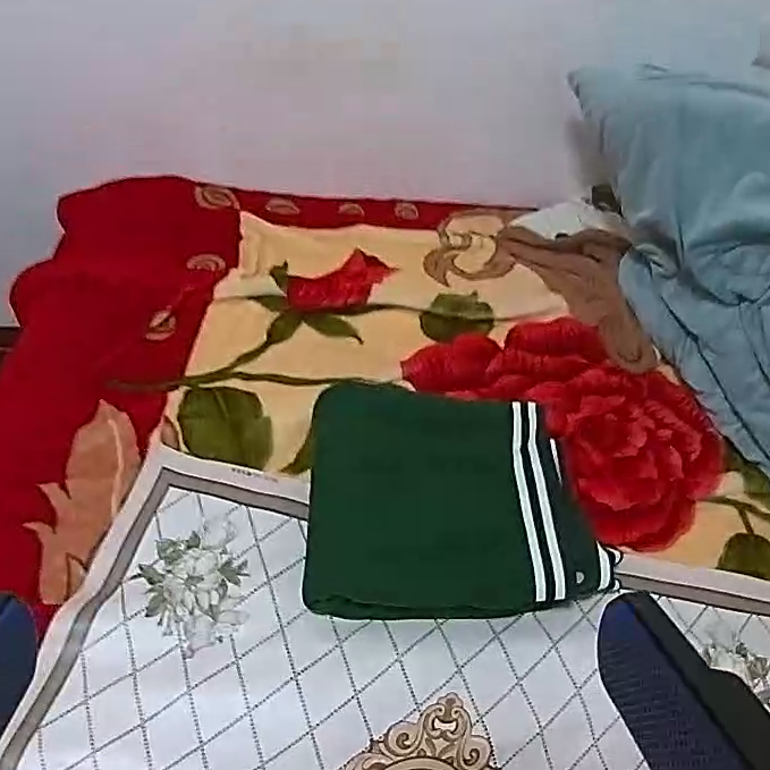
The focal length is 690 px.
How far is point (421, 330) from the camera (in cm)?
116.3
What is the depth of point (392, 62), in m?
1.146
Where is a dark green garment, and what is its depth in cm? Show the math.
Pixel: (442, 506)
Edge pixels: (311, 498), (581, 513)
Span in pixels = √((581 − 311)² + (513 − 498)²) = 270 px
Actual span ≈ 35.5 cm
Distance from the camera = focal length × actual span ÷ span in pixels = 690 × 35.5 ÷ 270 = 90.7 cm
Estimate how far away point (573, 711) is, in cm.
72.2
